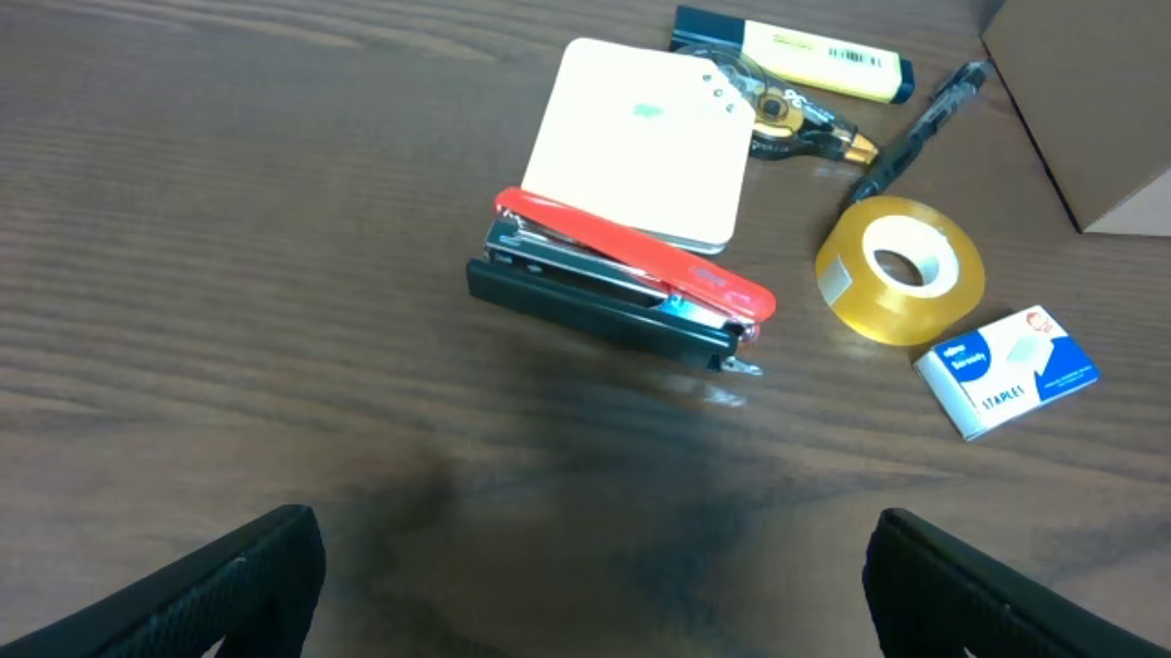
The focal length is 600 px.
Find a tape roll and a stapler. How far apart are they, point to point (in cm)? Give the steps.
Tape roll: at (901, 313), depth ≈ 20.5 cm
Stapler: at (575, 271), depth ≈ 19.7 cm
Offset across the image ≈ 11.3 cm
Depth offset = 20.5 − 19.7 = 0.8 cm
Straight-line distance = √(offset across the image² + depth offset²) = √(11.3² + 0.8²) = 11.3 cm
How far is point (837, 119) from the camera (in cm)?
25.3
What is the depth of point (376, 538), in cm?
17.0
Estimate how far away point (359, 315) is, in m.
0.203
